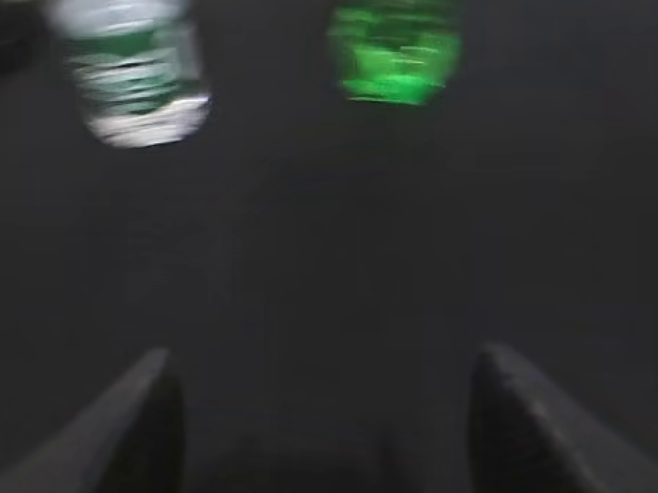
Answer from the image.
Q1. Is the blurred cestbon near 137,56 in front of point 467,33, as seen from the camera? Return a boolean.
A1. True

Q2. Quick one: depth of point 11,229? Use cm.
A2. Roughly 36.1 cm from the viewpoint.

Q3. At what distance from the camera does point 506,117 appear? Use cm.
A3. About 39.4 cm.

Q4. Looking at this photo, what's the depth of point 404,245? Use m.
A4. 0.347 m from the camera.

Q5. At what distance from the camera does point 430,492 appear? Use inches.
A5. I'd say 10.9 in.

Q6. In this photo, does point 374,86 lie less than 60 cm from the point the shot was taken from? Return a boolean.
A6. True

